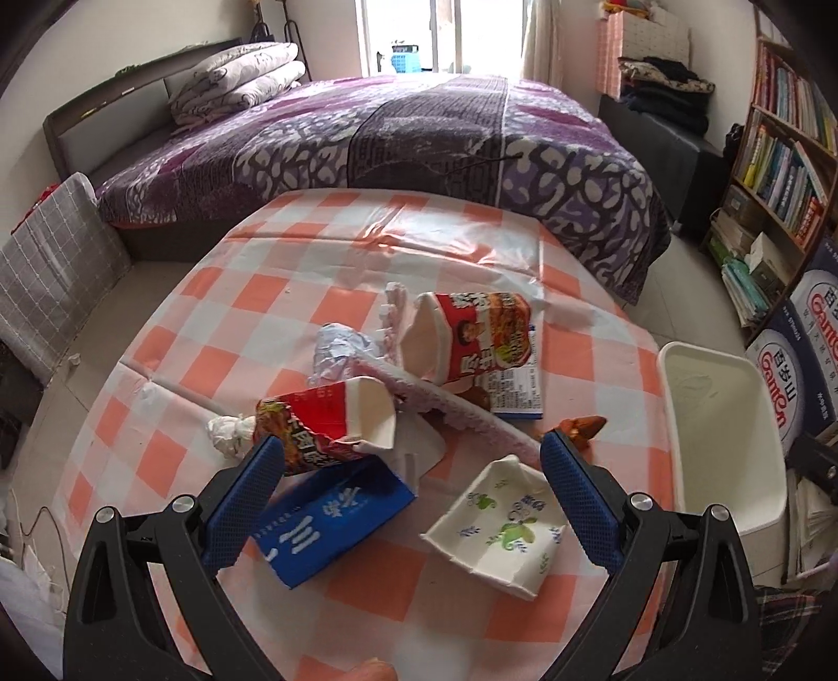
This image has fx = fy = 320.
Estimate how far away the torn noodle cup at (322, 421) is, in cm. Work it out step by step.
Real size ≈ 4.7 cm
Opposite edges: (315, 387), (333, 464)
Size in pixels = √((333 - 315)² + (464 - 387)²) = 79 px
Distance from the camera = focal length · real size / size in pixels = 320 · 4.7 / 79 = 19.0 cm
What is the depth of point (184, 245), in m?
0.816
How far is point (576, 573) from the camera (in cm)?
16.7
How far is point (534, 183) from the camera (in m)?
0.439
